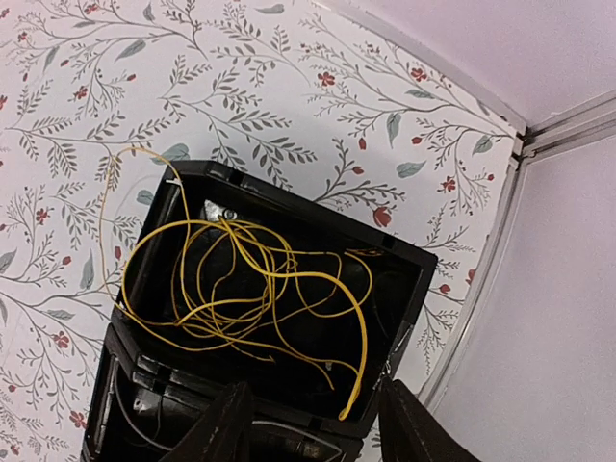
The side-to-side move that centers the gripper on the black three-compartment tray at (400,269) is 5.5 cm right.
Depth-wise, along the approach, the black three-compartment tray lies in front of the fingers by 10.4 cm.
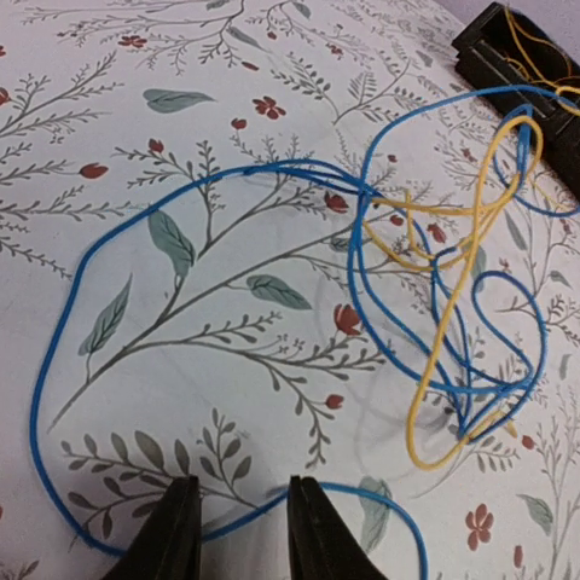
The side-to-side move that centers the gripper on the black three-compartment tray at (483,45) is 20.4 cm right.
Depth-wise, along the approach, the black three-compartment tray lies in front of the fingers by 27.0 cm.
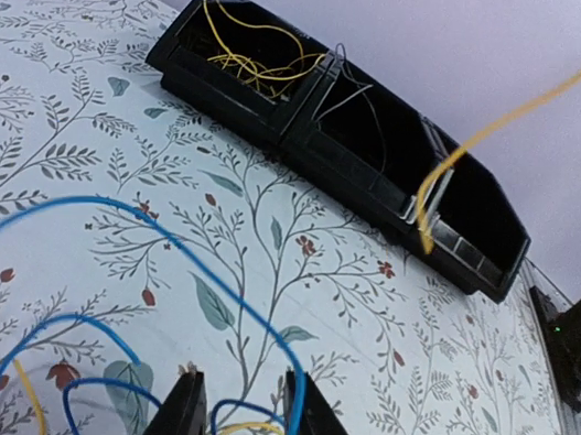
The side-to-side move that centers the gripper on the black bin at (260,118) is 1.1 cm right.
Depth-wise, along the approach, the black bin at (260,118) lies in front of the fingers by 20.7 cm.
